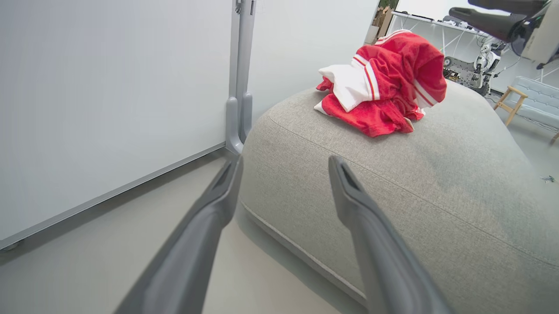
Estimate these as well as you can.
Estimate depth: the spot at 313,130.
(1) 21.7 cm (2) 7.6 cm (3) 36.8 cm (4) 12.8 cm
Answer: (3)
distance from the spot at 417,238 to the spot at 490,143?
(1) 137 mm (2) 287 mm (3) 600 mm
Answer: (2)
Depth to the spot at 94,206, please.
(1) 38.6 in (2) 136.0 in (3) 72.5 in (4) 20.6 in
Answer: (4)
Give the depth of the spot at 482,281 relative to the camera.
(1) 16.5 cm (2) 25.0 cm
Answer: (2)
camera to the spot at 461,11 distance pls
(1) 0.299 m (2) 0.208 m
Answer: (1)
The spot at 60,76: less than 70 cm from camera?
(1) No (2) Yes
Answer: (2)
